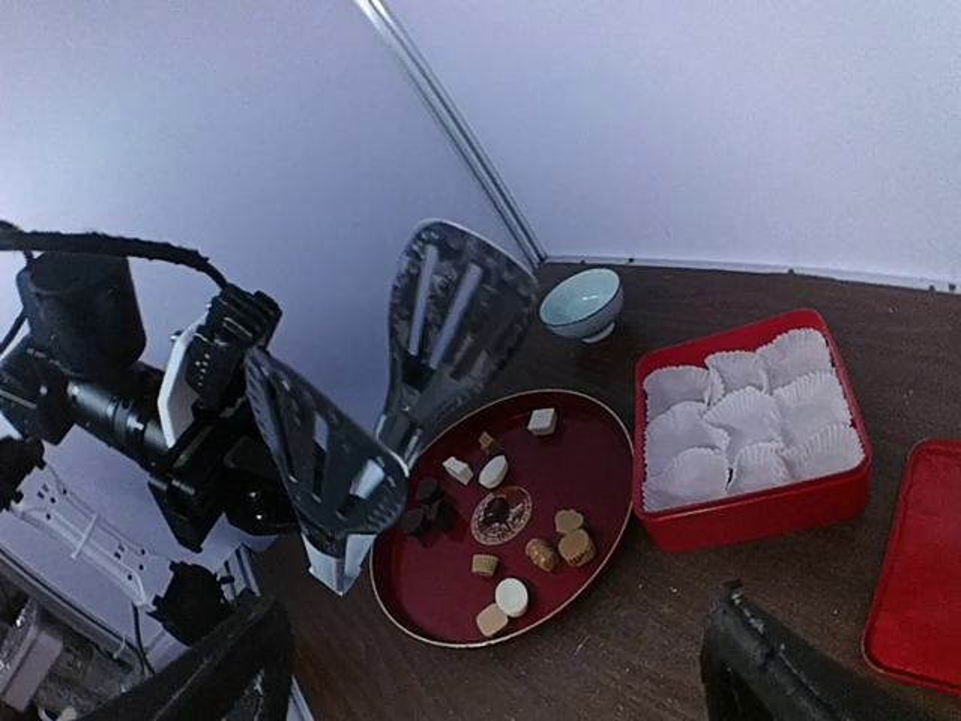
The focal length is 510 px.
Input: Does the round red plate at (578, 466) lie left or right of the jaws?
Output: Right
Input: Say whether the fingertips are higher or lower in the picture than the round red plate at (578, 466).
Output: Lower
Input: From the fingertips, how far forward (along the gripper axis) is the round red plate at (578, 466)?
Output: Approx. 0.346 m
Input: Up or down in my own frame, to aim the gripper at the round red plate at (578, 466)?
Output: Down
